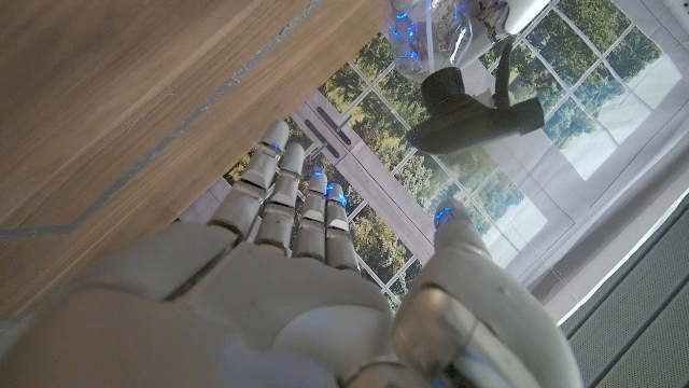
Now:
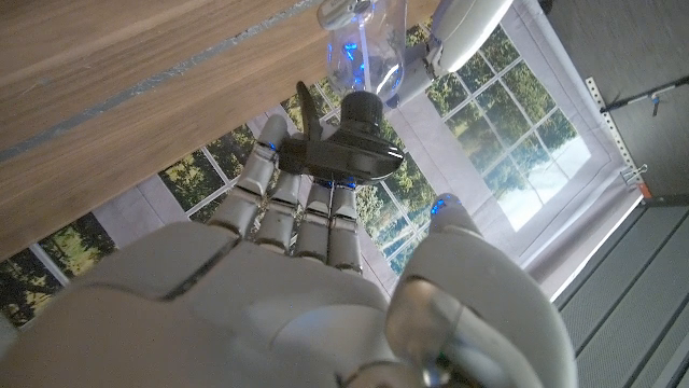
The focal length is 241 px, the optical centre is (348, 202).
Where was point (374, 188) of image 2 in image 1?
[420, 157]
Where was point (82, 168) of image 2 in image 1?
[170, 182]
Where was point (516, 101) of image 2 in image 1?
[577, 30]
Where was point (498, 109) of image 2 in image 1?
[555, 44]
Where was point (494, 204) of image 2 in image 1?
[556, 154]
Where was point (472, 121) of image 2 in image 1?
[523, 65]
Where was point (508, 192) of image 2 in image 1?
[573, 138]
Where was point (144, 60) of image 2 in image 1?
[210, 77]
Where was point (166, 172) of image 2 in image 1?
[229, 174]
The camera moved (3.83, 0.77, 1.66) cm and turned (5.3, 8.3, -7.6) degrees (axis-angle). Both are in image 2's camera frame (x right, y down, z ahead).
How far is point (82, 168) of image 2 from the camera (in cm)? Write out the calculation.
Match in image 1: (170, 182)
Lens distortion: small
Without the rotation = (170, 182) rotated by (-5.3, -8.3, 7.6) degrees = (115, 174)
Shift in x = 115 - 82 = 33 px
Pixels from centre = 115 - 348 = -233 px
Depth = (focal length * move right - pixels from centre * move ahead) / shift = (241 * 3.83 - (-233) * 1.66) / 33 = (923.03 - (-386.78)) / 33 = 1309.81 / 33 = 39.7 cm
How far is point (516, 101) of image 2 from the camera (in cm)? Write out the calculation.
Match in image 1: (577, 30)
Lens distortion: small, but non-square pixels can throw off triangulation
Depth ≈ 77.9 cm
